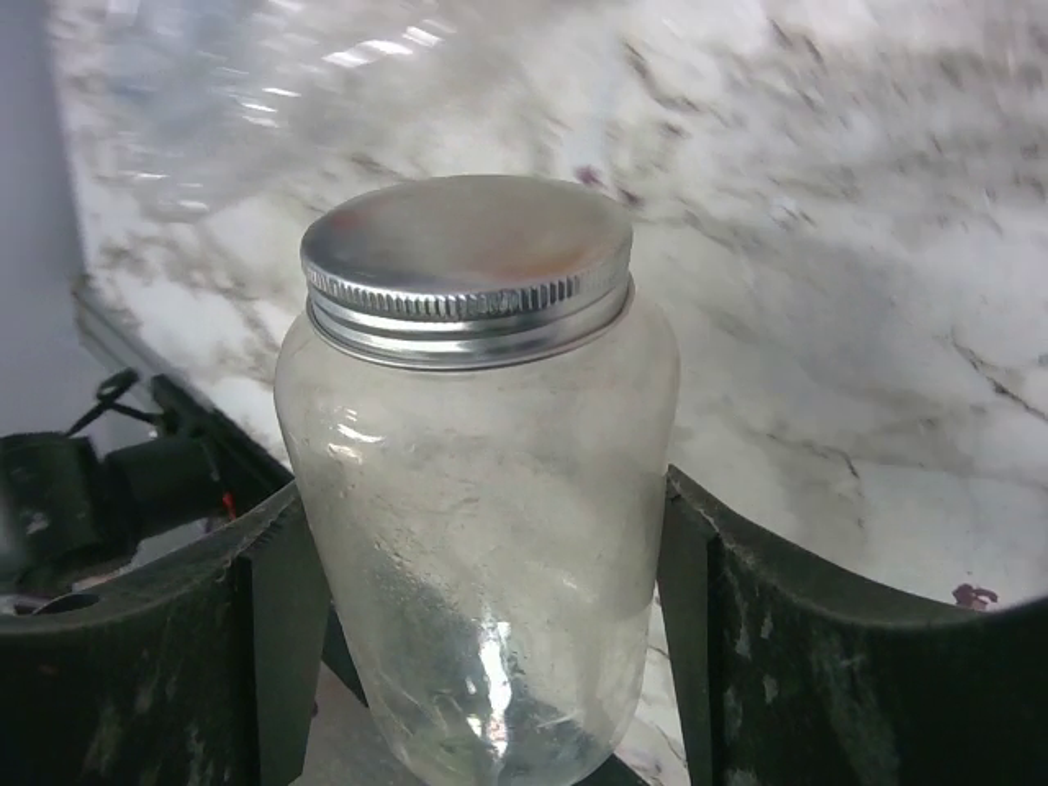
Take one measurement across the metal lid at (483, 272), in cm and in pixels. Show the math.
Physical size ≈ 4.7 cm
Opposite edges: (305, 272), (627, 272)
Apparent size = 627 - 305 = 322 px
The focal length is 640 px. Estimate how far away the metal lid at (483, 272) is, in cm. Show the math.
Depth = focal length * physical size / apparent size = 640 * 4.7 / 322 = 9.3 cm
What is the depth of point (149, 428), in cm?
50.0
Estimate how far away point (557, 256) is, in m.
0.090
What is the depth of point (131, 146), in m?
0.426
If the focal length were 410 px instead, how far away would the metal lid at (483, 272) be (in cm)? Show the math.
Depth = focal length * physical size / apparent size = 410 * 4.7 / 322 = 6.0 cm
